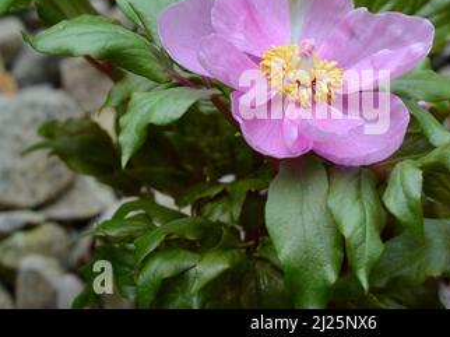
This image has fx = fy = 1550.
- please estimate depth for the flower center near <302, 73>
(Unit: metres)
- ~0.512 meters
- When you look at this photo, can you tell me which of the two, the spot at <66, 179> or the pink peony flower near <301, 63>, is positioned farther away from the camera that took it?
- the spot at <66, 179>
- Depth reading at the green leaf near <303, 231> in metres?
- ~0.498 meters
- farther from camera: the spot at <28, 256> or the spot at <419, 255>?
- the spot at <28, 256>
